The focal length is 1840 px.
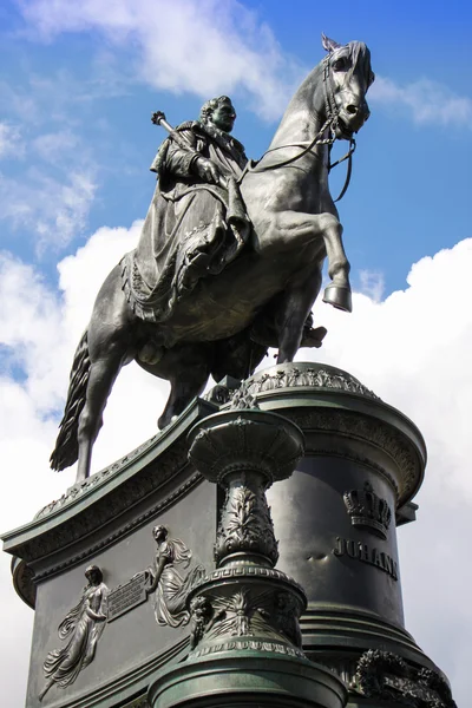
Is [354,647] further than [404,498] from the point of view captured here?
No

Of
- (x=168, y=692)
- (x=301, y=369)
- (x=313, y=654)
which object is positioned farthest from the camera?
(x=301, y=369)

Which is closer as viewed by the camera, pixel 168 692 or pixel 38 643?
pixel 168 692

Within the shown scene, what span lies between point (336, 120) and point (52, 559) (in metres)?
5.50

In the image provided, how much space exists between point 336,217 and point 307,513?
4.03m

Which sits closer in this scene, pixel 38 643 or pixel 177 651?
pixel 177 651

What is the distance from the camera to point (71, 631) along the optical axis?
1727 cm

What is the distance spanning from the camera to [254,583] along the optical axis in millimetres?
11192

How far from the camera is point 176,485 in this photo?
53.2 feet

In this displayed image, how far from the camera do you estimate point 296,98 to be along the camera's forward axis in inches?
818

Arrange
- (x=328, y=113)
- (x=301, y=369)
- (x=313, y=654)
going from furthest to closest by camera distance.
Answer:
(x=328, y=113) > (x=301, y=369) > (x=313, y=654)

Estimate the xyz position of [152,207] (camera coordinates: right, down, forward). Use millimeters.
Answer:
(-956, -1687, 21107)

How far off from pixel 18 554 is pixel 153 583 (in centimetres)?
367

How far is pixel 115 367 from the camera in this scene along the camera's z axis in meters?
20.8

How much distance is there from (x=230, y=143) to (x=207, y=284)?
3.89m

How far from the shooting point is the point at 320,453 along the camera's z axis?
53.2 feet

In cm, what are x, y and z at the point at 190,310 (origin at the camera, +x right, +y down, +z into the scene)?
(-48, -46, 1948)

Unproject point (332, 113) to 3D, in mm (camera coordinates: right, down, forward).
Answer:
(1033, -2580, 19747)

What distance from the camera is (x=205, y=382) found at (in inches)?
835

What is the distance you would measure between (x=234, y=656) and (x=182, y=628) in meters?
4.41

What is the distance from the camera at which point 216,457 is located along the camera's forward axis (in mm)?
12158

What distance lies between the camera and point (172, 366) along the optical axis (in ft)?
69.1

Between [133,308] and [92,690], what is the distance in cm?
534
